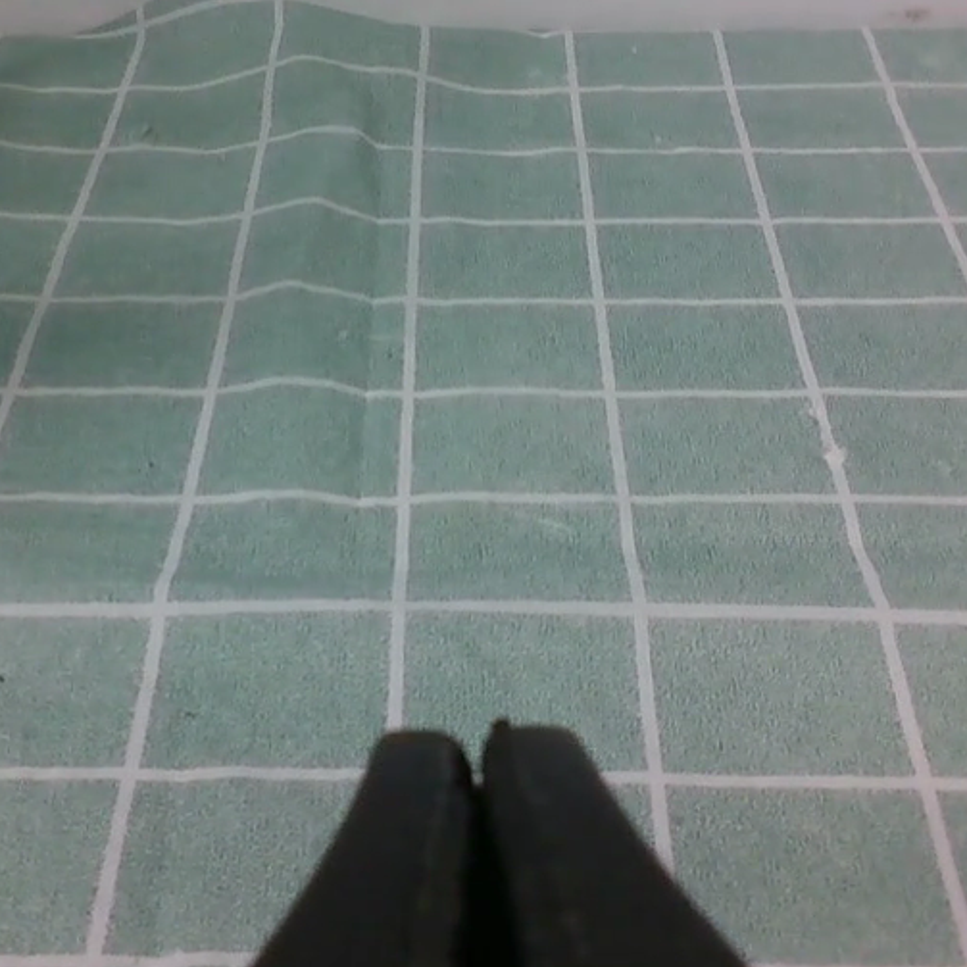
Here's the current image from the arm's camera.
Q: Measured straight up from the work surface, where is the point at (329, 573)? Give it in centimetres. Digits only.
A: 0.0
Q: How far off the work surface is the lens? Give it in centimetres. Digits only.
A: 24.6
